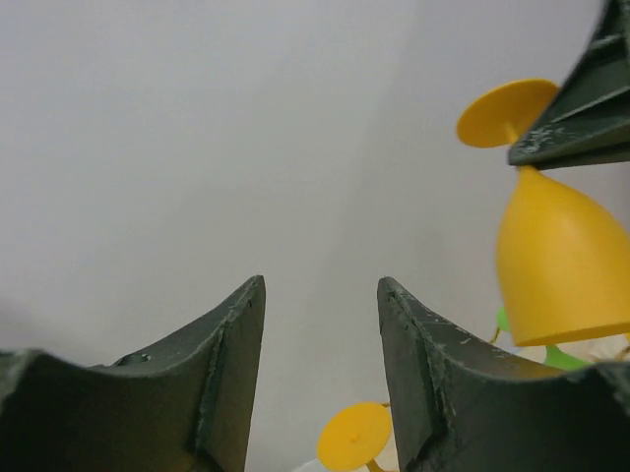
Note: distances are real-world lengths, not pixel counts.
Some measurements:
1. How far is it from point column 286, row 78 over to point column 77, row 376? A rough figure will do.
58 centimetres
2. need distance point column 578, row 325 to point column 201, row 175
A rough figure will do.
49 centimetres
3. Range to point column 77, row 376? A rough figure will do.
4 centimetres
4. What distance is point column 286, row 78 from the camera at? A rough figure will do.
56 centimetres
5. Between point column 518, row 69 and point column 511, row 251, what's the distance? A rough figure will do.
54 centimetres
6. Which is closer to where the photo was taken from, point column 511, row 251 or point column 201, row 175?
point column 511, row 251
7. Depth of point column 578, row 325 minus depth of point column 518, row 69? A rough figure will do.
-44 centimetres
